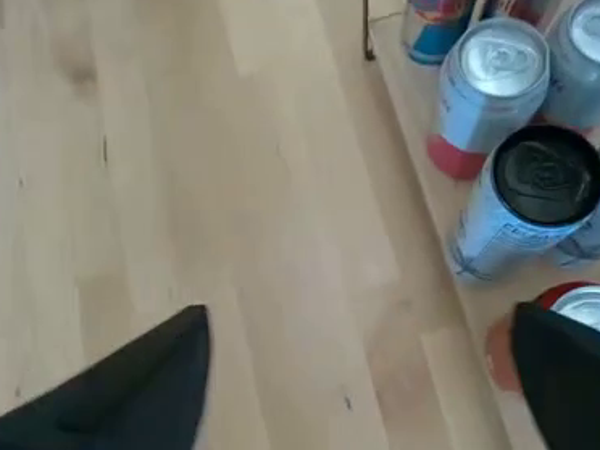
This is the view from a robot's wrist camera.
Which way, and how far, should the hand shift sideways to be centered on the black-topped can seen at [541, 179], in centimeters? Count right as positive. 10.1
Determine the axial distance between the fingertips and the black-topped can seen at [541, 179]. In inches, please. 5.9
